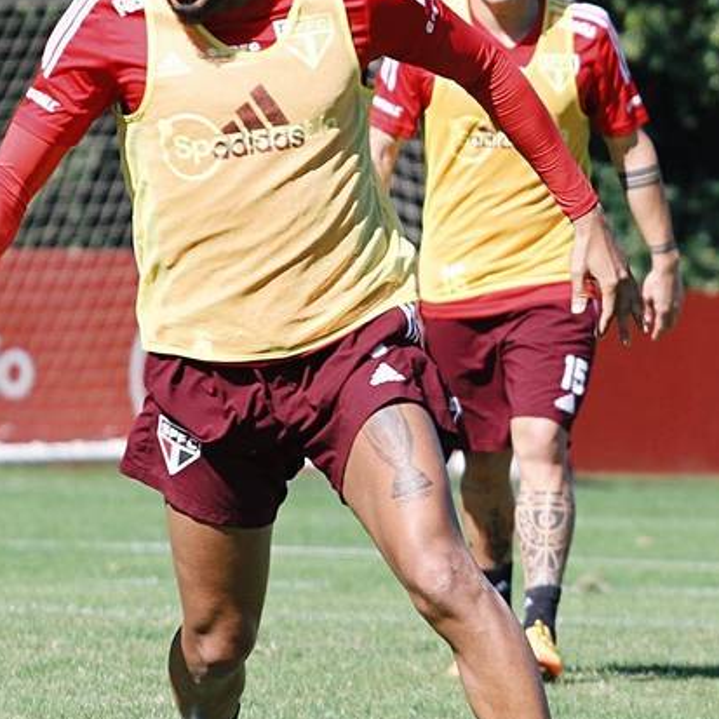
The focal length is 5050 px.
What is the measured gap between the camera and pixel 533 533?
17.4 m

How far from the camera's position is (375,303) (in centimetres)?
1056

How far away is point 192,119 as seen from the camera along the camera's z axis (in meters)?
10.3

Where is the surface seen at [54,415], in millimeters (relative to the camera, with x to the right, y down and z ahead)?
(-2295, 420, 38049)

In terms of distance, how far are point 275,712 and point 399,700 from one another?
746 mm

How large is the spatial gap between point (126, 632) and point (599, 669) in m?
2.06

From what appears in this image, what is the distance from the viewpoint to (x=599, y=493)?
39.0 m

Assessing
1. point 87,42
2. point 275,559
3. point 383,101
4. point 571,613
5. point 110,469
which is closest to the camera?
point 87,42

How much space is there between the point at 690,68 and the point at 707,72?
0.70 ft

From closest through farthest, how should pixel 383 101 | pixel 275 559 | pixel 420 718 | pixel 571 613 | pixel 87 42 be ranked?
pixel 87 42
pixel 420 718
pixel 383 101
pixel 571 613
pixel 275 559

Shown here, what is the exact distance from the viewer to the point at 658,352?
41.7 metres

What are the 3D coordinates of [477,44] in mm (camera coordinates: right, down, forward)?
(255, -679, 10894)

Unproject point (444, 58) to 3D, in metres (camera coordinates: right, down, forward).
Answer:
(0.18, -0.64, 10.81)

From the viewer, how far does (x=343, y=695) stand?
16.1 meters

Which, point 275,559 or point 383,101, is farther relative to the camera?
point 275,559

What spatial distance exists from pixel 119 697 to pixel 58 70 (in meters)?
5.72

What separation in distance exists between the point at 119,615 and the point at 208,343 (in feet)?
31.9

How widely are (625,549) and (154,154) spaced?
1864cm

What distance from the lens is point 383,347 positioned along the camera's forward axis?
1045 cm

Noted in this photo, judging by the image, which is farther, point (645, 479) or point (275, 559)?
point (645, 479)

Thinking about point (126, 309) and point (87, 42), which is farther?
point (126, 309)

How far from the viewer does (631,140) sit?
675 inches

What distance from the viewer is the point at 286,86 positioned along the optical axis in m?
10.3
